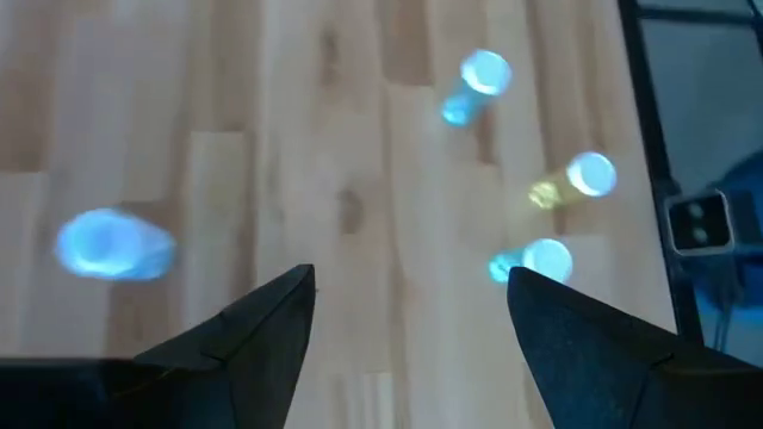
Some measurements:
<question>For someone behind the camera facing the same way, is the white cap located at (591, 173) on their left-hand side?</question>
<answer>no</answer>
<question>After trading the spots of the white bottle located at (112, 246) and the white cap located at (591, 173), which way would the white bottle located at (112, 246) have moved in the picture, right or left?</question>
<answer>right</answer>
<question>Would the white bottle located at (112, 246) have to move leftward in the picture to reach its centre?</question>
<answer>no</answer>
